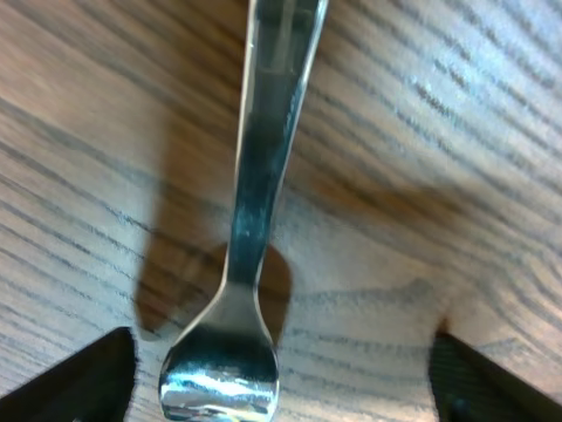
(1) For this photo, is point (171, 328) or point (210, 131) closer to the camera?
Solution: point (210, 131)
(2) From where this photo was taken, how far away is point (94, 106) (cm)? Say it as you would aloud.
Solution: seven centimetres
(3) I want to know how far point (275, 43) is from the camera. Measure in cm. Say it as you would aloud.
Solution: seven centimetres
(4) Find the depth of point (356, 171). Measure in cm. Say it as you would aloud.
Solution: eight centimetres
